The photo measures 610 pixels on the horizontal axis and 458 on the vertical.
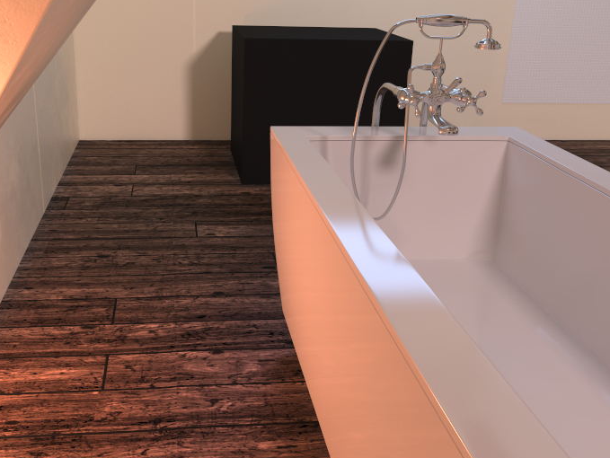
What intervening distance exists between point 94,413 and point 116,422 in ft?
0.25

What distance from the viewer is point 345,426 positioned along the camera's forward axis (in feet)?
4.97

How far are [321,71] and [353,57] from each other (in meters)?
0.18

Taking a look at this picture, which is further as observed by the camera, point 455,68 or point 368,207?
point 455,68

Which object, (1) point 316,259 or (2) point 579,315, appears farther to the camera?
(2) point 579,315

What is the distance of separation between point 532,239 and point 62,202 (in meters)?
2.39

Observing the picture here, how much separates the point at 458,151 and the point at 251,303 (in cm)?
90

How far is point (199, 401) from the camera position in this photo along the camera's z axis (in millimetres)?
2163

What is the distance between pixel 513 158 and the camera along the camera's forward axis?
7.87 ft

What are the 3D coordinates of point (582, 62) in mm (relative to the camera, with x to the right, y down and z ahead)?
(1889, -1136, 5471)

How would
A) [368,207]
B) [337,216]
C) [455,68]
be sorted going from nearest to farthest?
[337,216]
[368,207]
[455,68]

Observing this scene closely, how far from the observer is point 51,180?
12.8ft

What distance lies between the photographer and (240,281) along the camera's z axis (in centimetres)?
297

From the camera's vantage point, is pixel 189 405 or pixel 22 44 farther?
pixel 189 405

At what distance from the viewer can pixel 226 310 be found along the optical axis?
2.72 m

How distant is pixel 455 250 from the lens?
8.02 ft

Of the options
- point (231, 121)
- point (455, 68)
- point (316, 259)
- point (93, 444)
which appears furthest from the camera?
point (455, 68)

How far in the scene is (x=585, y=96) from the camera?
5.57m

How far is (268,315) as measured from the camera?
8.84 ft

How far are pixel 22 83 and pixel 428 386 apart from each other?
146cm

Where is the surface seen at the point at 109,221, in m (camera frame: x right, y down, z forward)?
(-0.88, -0.03, 3.57)

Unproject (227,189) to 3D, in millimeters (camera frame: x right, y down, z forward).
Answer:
(-404, -209, 4147)

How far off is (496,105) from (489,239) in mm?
3240
